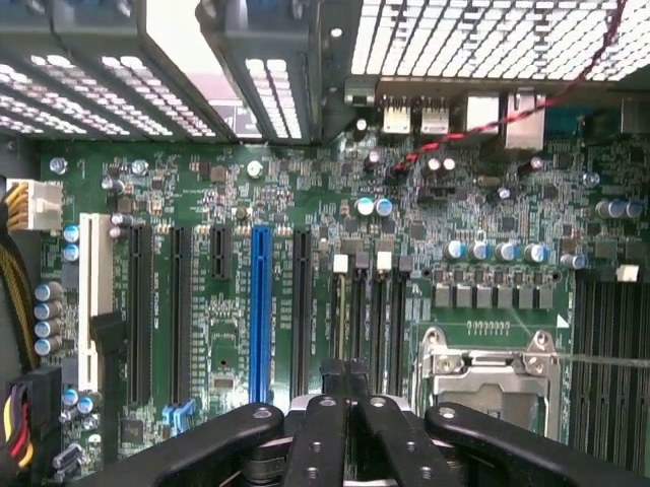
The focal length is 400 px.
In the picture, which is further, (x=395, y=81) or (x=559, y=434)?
(x=559, y=434)

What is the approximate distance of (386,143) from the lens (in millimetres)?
202

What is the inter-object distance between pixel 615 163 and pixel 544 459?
18.3 cm

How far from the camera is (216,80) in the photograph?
12.7cm

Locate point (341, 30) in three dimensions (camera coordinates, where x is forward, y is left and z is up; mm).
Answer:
(130, -6, 72)

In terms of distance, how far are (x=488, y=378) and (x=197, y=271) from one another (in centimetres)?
15.7

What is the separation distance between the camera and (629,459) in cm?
20.5

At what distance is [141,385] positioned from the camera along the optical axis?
198 mm

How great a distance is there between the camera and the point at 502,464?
0.289 ft

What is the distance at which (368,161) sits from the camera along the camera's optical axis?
19.5 centimetres

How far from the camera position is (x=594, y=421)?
0.671 feet

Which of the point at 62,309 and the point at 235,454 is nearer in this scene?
the point at 235,454

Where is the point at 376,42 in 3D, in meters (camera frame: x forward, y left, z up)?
(0.138, -0.018, 0.072)

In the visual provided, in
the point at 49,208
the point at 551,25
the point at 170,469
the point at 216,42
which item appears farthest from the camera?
the point at 49,208

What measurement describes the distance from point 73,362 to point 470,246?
211 millimetres

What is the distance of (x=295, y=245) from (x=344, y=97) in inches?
2.89

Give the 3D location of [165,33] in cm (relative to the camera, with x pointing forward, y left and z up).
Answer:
(9.9, 4.0, 5.4)

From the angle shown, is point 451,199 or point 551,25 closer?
point 551,25

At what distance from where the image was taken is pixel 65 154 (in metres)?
0.203

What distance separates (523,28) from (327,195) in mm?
108

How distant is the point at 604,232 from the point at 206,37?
20.8 cm

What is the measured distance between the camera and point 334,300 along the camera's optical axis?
0.667 feet

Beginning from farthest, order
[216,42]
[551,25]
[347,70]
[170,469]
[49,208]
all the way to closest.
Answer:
[49,208] → [347,70] → [551,25] → [216,42] → [170,469]
